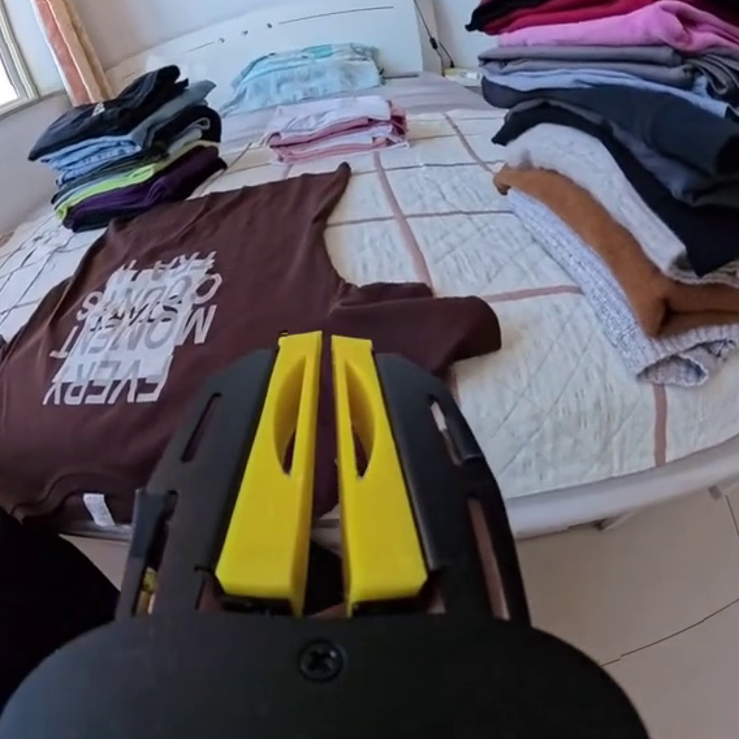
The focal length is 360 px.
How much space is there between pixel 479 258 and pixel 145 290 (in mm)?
405

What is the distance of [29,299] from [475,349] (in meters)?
0.747

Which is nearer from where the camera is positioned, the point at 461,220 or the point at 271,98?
the point at 461,220

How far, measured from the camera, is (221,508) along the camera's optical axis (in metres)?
0.066

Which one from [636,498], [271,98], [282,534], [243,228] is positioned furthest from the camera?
[271,98]

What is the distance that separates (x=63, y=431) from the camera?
0.941 feet

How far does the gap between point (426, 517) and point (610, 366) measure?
0.274 m

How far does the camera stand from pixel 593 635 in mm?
577

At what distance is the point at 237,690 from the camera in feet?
0.120

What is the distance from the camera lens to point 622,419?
0.255 meters

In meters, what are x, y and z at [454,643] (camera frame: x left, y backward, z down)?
(-0.014, -0.046, 0.041)

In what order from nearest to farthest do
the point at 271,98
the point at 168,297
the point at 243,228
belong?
the point at 168,297
the point at 243,228
the point at 271,98

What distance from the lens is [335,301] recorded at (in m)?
0.335

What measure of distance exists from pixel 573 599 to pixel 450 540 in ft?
2.813

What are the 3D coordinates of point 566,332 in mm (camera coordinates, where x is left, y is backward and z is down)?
(-169, -290, -33)

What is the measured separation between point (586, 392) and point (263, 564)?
27.8 cm

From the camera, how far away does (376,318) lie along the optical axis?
293 millimetres

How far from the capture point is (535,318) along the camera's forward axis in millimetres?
304

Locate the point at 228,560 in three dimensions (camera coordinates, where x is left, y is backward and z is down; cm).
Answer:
(2.6, -5.8, 3.5)

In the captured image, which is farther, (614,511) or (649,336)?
(614,511)

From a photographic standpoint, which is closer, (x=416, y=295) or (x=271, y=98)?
(x=416, y=295)

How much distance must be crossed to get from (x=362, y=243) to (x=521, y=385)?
0.816 feet

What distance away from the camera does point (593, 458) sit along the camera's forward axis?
0.257 m
